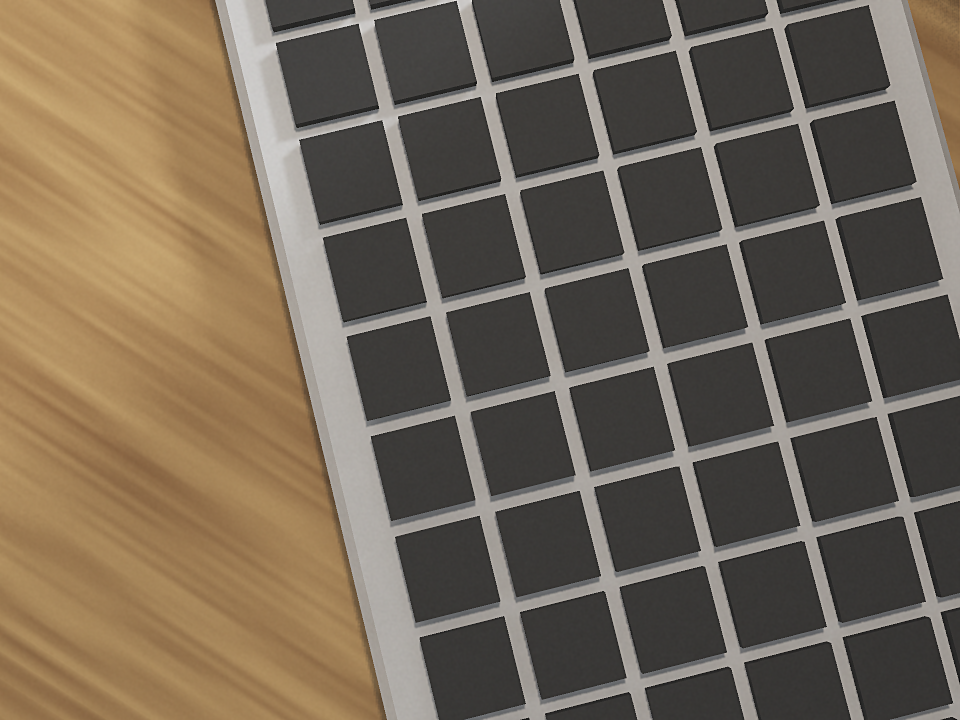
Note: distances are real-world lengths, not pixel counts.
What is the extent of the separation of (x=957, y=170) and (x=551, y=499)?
107 millimetres

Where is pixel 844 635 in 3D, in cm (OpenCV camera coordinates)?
(6.8, 5.1, 26.7)

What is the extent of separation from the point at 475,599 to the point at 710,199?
8.6 centimetres

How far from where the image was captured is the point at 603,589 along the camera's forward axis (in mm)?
267

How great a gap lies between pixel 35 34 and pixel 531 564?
143 mm

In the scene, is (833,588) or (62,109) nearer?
(833,588)

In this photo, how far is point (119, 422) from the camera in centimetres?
28.1

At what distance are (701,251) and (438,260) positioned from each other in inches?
1.94

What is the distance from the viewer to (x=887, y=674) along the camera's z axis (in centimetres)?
26.4

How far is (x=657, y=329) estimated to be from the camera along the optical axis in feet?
0.888

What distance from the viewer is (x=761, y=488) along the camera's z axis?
0.266 metres

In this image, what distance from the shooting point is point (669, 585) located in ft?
0.866

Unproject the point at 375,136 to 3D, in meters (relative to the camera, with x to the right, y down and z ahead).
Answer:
(-0.020, -0.042, 0.269)

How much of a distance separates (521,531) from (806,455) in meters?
0.055

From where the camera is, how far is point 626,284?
0.268 meters

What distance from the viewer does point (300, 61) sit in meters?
0.270

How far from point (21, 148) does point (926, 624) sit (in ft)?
0.643

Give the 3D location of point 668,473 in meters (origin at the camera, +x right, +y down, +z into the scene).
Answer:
(0.035, 0.021, 0.266)

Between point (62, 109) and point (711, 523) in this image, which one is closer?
point (711, 523)

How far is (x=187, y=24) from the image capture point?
0.287 metres
